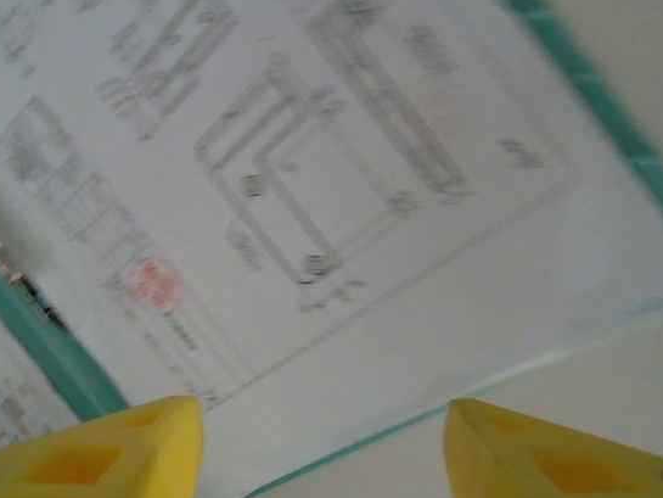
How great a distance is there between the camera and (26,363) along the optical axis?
251mm

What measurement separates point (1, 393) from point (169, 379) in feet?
0.428

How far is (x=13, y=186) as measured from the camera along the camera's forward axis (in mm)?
212

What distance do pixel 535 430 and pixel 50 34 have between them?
0.677 feet

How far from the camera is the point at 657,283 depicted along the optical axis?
137 mm

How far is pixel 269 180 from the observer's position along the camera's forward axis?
166mm

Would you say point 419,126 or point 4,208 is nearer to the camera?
point 419,126

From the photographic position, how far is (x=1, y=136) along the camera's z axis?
20.5cm

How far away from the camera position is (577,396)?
155 millimetres

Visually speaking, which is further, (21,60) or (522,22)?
(21,60)

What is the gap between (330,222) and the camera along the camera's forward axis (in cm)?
16.4

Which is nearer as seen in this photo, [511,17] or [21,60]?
[511,17]

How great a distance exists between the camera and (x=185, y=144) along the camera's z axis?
17.3 centimetres

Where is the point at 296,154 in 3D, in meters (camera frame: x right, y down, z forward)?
(-0.012, -0.032, 0.160)

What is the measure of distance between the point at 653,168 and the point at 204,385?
182 millimetres

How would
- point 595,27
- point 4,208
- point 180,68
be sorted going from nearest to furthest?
point 595,27
point 180,68
point 4,208

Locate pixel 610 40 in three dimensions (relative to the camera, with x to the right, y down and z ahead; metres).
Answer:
(0.071, -0.053, 0.123)

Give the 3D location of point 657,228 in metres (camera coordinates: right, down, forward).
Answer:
(0.089, -0.006, 0.132)

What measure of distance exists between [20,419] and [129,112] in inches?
8.12

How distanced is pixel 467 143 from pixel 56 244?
0.184 meters

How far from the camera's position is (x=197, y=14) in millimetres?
156

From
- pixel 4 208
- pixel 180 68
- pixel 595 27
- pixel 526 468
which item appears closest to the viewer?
pixel 526 468

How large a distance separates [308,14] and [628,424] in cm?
16.3
